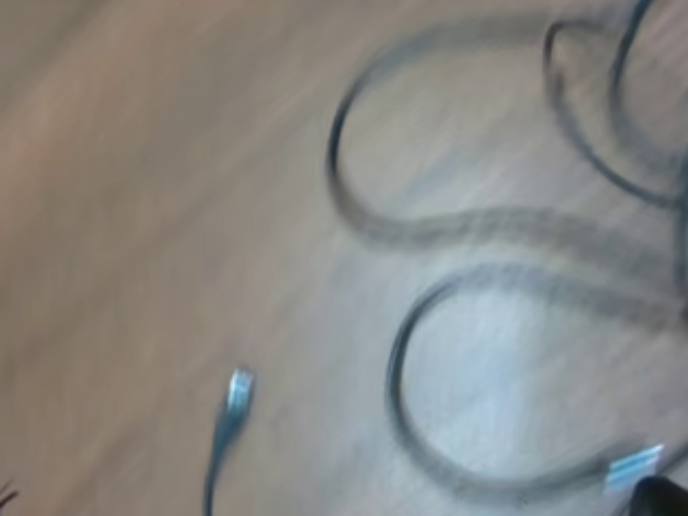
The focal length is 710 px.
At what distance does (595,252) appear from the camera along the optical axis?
382mm

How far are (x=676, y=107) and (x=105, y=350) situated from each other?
0.377 meters

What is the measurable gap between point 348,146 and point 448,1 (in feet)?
0.339

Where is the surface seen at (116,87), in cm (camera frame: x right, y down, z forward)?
(-16.0, -12.0, 48.7)

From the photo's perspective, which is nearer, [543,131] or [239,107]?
[543,131]

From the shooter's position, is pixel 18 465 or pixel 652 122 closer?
pixel 652 122

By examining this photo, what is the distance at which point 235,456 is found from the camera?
436mm

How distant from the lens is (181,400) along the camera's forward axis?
451mm

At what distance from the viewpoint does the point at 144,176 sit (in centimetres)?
47.3

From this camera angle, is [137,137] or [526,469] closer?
[526,469]

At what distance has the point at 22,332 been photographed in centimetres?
49.4

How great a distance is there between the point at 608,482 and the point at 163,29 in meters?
0.394

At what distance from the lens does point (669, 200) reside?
372 millimetres

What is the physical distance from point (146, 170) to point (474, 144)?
219 millimetres

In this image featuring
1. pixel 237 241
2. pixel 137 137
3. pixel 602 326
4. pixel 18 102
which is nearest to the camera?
pixel 602 326

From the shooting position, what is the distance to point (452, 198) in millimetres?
407

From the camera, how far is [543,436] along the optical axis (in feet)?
1.254

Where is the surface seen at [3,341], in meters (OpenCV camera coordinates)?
(-0.248, 0.061, 0.499)

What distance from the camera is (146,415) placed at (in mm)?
458

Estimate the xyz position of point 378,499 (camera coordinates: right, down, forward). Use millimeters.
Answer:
(20, 139, 406)

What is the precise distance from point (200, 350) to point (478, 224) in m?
0.191

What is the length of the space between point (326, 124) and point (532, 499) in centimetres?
24.5

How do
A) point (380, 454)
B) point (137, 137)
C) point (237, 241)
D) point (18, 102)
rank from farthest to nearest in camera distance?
point (18, 102), point (137, 137), point (237, 241), point (380, 454)
